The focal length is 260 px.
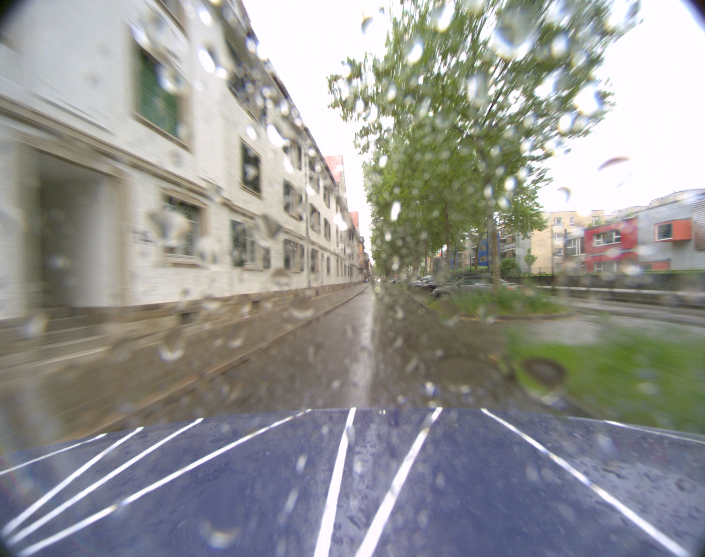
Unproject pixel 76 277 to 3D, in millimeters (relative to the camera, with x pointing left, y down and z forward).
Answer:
(5441, -25, 5037)

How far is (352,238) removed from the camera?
43.8 meters

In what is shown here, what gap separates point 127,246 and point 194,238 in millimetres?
1966

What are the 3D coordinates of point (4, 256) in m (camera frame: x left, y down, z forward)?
(4.78, -0.30, 3.52)

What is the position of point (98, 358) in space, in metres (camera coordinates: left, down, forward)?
(4.59, 1.45, 4.62)

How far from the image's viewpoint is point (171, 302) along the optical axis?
6.03m

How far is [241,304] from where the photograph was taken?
8.70m

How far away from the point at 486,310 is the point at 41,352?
423 inches

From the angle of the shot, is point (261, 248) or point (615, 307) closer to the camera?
point (261, 248)

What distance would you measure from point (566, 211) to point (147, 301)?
60214 mm

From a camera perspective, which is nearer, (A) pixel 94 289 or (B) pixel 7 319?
(B) pixel 7 319

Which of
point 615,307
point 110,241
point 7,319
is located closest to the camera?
point 7,319

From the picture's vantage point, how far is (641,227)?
86.4 feet

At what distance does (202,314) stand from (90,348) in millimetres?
2292

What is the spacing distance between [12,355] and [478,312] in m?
10.8

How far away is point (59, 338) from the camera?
14.9 ft

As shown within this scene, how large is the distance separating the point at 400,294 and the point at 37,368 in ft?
67.4

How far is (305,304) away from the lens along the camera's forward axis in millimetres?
13737

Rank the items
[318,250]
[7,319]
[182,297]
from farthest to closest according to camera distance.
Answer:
[318,250], [182,297], [7,319]

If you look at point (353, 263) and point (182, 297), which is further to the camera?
point (353, 263)

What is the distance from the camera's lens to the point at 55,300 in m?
5.16

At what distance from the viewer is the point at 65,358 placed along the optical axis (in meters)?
4.27

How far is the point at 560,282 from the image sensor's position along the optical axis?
17016 mm
